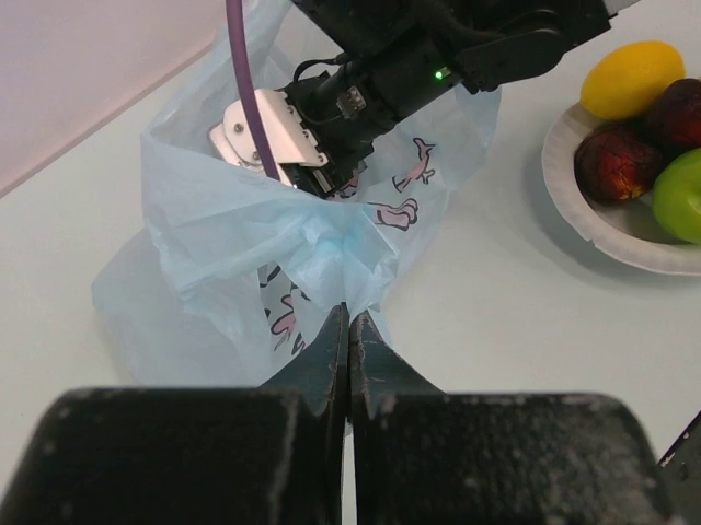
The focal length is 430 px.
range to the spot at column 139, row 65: 588 mm
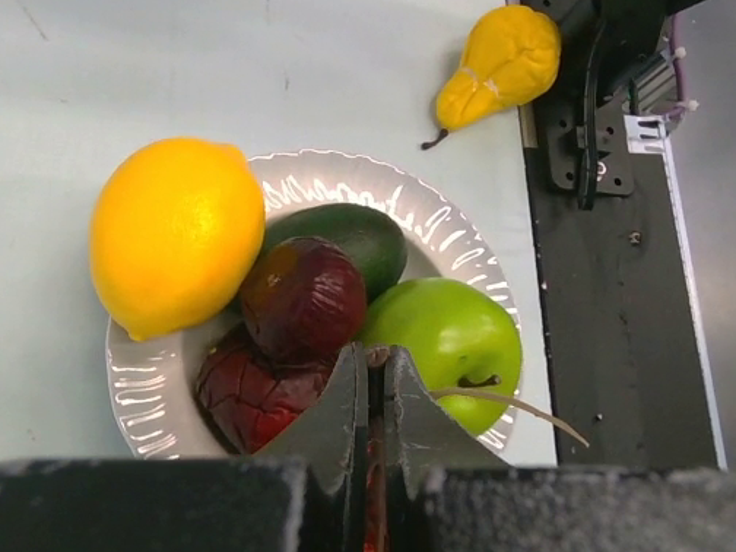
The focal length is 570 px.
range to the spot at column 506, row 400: 246 mm
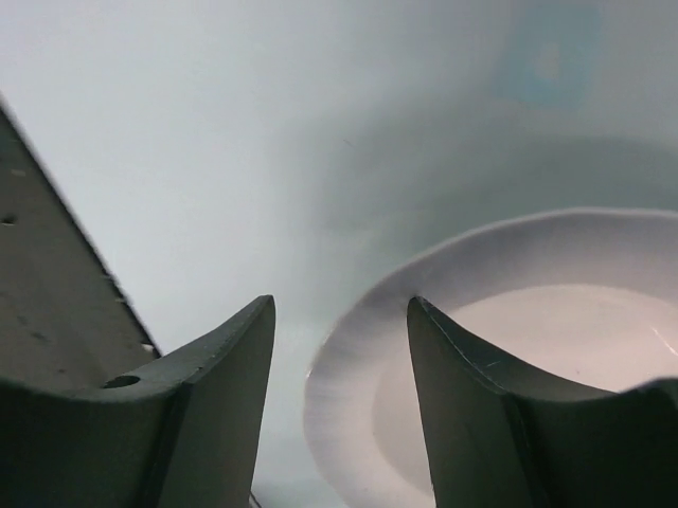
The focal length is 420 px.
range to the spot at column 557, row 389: 67 mm
